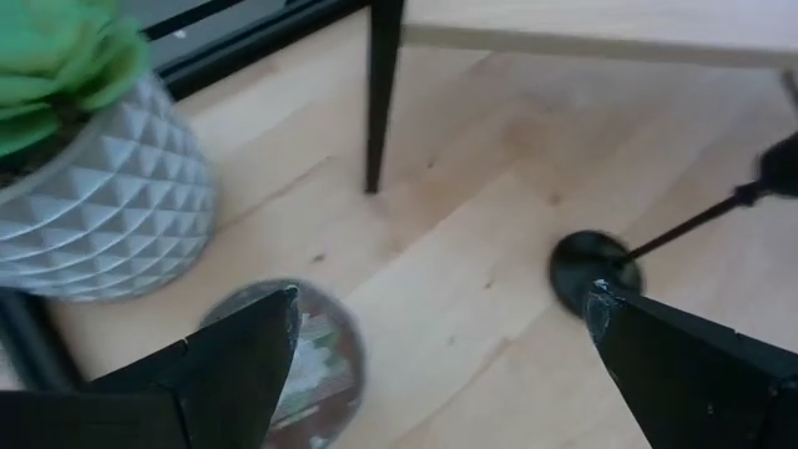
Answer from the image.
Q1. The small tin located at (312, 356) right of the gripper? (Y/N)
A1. N

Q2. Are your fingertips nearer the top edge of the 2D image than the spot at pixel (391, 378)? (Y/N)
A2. Y

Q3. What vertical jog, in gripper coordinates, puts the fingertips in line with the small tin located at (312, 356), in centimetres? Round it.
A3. down: 11 centimetres

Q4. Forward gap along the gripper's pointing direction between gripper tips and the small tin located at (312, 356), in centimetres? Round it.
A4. 11 centimetres

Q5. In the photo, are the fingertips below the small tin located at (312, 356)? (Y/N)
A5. N

